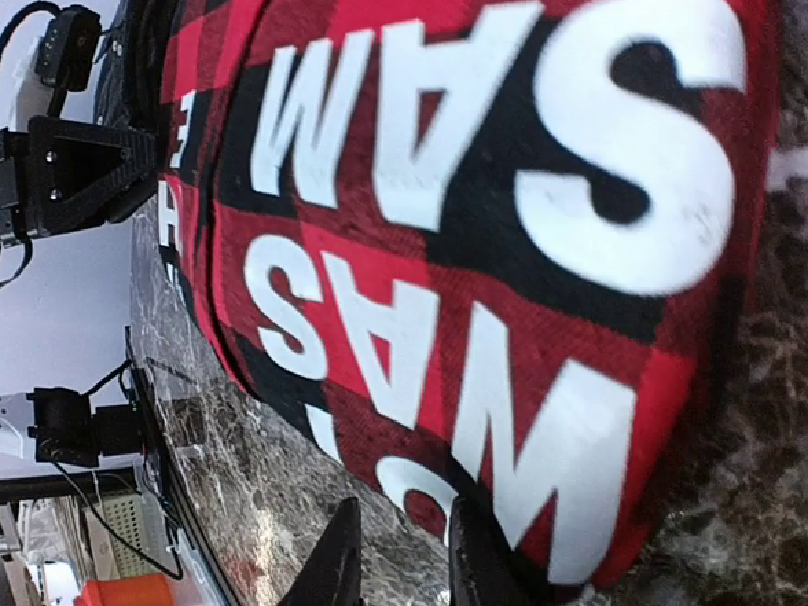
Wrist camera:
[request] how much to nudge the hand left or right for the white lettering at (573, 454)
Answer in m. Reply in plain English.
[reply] The left-right offset of the white lettering at (573, 454) with respect to the end effector is 0.023 m to the right.
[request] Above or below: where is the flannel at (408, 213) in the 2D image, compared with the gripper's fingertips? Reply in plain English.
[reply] In the 2D image, the flannel at (408, 213) is above the gripper's fingertips.
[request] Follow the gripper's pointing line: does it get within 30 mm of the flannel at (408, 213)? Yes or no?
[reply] No
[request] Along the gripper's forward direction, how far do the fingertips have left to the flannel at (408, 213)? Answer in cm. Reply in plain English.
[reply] In the gripper's forward direction, the gap from the tips to the flannel at (408, 213) measures 1.0 cm.
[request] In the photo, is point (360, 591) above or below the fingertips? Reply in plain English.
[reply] Point (360, 591) appears below the fingertips in the photo.
